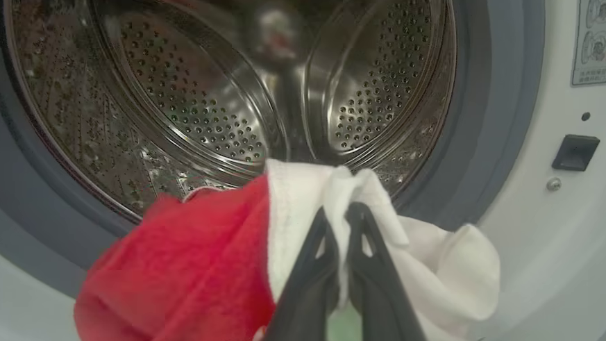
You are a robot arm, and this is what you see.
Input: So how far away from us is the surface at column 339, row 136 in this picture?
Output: 55.6cm
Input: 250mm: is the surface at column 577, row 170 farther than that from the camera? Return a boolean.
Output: False
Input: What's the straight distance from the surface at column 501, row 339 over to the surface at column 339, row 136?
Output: 38.2cm
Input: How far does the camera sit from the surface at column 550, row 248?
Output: 20.2cm
